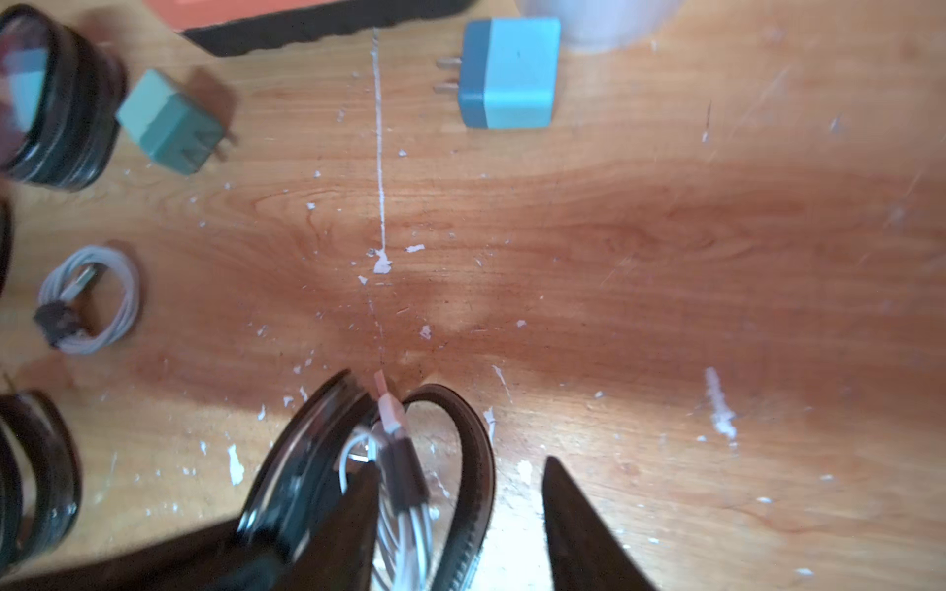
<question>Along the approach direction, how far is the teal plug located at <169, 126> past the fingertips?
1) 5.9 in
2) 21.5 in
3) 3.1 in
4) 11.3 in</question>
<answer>1)</answer>
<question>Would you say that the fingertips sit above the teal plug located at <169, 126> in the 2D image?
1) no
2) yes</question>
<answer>1)</answer>
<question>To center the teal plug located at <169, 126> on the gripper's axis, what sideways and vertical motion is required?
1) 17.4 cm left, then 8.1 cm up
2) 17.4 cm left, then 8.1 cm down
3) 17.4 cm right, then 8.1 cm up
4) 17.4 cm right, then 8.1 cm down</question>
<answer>1)</answer>
